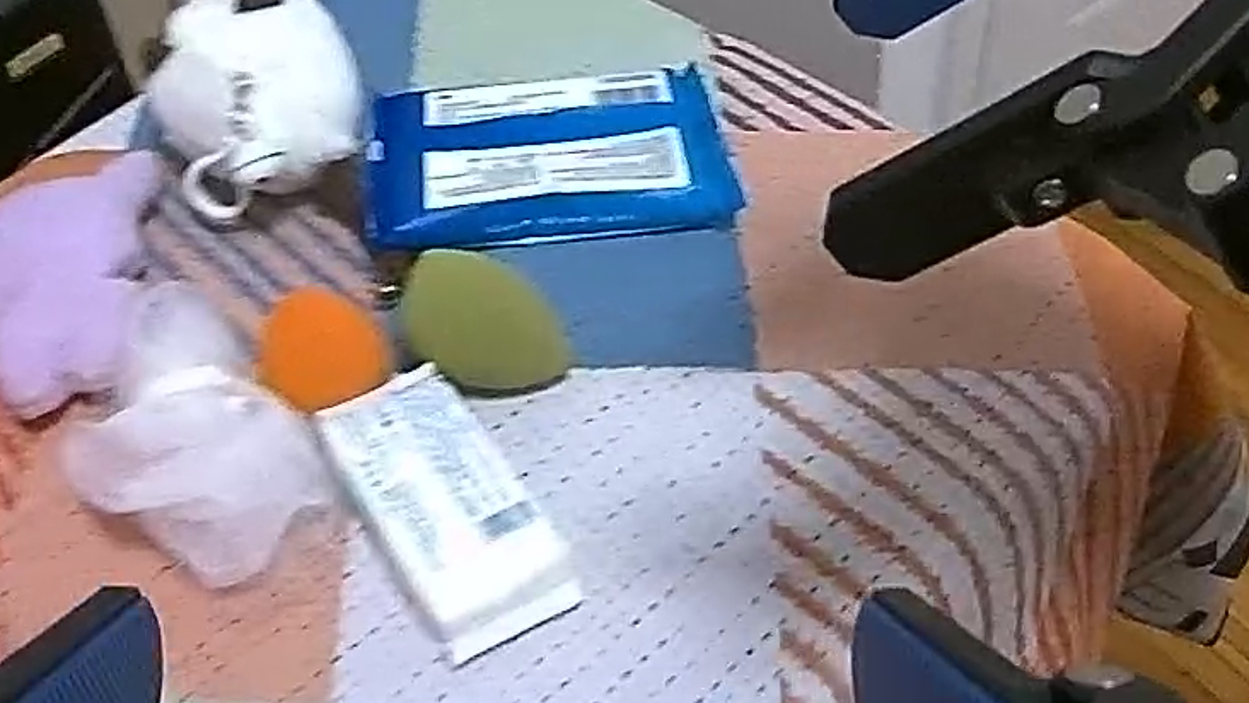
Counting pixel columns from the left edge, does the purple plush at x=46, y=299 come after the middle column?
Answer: No
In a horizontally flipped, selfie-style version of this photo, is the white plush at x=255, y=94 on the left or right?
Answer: Right
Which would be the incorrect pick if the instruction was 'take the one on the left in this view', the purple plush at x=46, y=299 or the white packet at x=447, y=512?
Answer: The white packet
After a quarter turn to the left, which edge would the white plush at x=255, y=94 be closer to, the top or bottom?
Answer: Bottom
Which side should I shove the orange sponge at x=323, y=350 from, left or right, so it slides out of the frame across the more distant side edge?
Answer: Left
